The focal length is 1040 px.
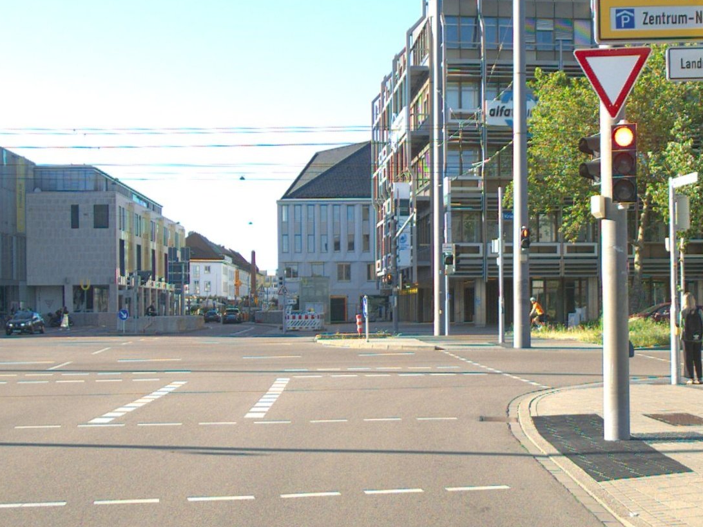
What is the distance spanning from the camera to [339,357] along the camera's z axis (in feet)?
84.9

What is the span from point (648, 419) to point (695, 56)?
444cm

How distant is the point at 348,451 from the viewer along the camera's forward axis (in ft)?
34.4

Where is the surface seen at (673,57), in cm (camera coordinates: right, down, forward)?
(343, -209, 1100)

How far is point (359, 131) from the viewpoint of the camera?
34640mm

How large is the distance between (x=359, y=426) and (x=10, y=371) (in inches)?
488

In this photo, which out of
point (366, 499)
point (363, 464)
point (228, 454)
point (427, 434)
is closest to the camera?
point (366, 499)

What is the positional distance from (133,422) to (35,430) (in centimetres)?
120

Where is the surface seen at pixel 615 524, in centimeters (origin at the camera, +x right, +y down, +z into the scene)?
(185, 173, 715)

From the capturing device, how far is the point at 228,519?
7302mm

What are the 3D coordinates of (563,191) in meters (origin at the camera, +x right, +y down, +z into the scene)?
(12.49, -4.07, 60.95)

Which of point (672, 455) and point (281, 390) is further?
point (281, 390)

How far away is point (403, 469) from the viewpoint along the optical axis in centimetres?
936

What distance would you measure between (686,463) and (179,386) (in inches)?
433

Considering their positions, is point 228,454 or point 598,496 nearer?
point 598,496

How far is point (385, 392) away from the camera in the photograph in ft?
55.7

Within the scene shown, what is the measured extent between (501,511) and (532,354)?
19116 millimetres

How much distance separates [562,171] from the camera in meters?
62.1

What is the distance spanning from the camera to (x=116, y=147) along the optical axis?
36804 mm

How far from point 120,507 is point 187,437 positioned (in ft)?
12.7

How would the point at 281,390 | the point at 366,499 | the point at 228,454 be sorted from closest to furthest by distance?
the point at 366,499, the point at 228,454, the point at 281,390

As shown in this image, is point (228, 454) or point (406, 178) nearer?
point (228, 454)

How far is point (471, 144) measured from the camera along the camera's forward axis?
66918 mm
